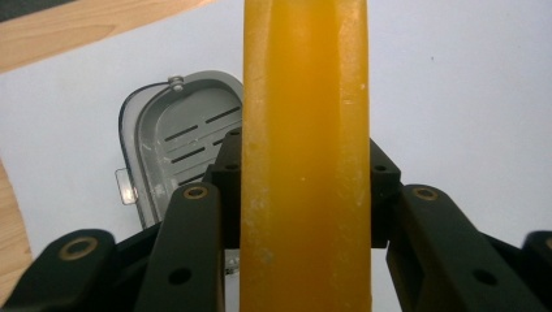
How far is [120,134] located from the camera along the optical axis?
153mm

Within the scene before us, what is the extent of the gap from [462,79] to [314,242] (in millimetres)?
264

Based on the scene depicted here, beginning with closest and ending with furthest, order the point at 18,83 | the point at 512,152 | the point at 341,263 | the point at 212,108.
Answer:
1. the point at 341,263
2. the point at 212,108
3. the point at 18,83
4. the point at 512,152

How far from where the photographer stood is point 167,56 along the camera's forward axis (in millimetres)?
231

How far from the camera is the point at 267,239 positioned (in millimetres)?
71

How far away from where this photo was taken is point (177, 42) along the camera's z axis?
0.235 metres

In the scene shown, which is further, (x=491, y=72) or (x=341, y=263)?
(x=491, y=72)

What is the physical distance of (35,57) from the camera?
9.05 inches

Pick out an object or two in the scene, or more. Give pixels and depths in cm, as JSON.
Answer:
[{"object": "slotted dish", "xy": [179, 139], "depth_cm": 18.8}, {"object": "soap", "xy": [303, 150], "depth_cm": 7.3}]

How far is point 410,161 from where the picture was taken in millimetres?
233

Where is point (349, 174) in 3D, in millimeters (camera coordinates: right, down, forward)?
(19, 5, 73)

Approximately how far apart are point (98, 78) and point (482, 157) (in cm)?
32.4

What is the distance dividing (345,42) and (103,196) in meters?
0.200

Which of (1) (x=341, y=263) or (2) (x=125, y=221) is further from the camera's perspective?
(2) (x=125, y=221)

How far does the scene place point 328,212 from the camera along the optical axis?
0.071 meters

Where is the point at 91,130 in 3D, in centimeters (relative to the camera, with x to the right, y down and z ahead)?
(-13.9, -1.9, 21.2)

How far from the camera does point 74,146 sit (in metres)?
0.208

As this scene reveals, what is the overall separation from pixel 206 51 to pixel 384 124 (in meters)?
0.162
